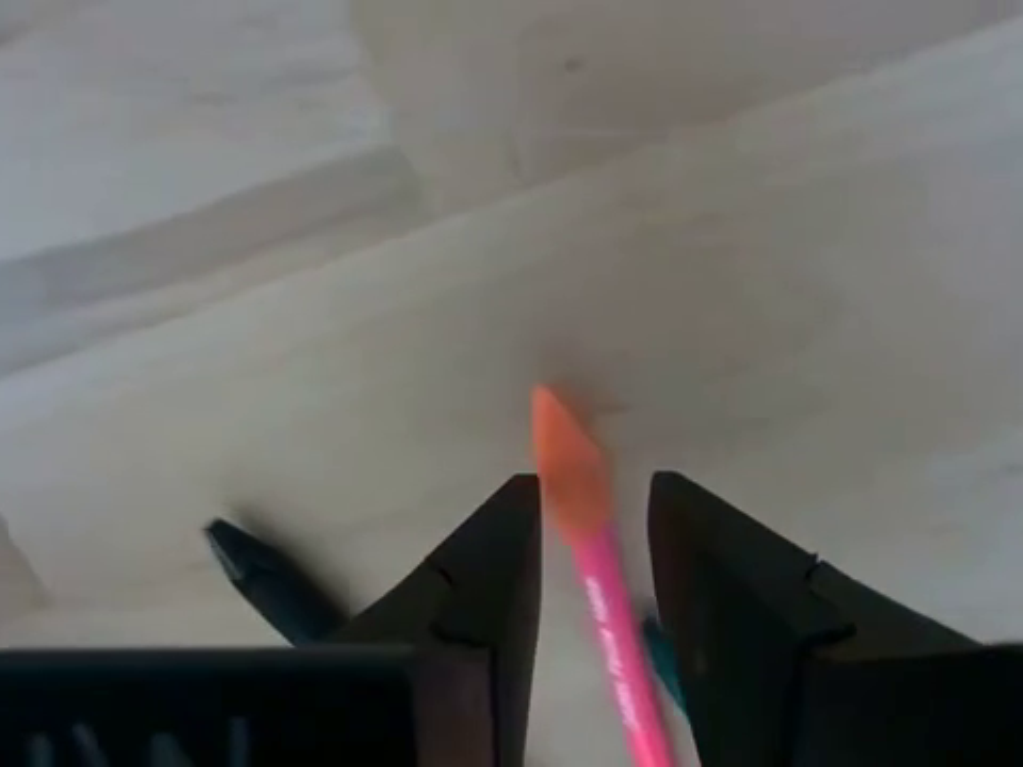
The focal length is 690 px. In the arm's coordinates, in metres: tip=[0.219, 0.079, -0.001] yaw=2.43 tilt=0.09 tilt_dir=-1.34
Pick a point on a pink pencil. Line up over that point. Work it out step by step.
Pink pencil: pixel (574, 476)
Where the gripper would land: (589, 474)
Gap right in the image ≈ -0.002 m
Gap up in the image ≈ -0.001 m
Image right, in the arm's axes = (cos(yaw), sin(yaw)) = (cos(2.43), sin(2.43)) = (-0.757, 0.653)
Image up, in the arm's axes = (-sin(yaw), cos(yaw)) = (-0.653, -0.757)
Move = gap right · image right + gap up · image up = -0.002 · (-0.757, 0.653) + (-0.001) · (-0.653, -0.757) = (0.002, -0.001) m
Goal = tip + move = (0.219, 0.079) + (0.002, -0.001) = (0.221, 0.078) m
Length of the move = √(0.002² + (-0.001)²) = 0.002 m
Already lined up (within 0.02 m)? 0.002 < 0.02, so yes
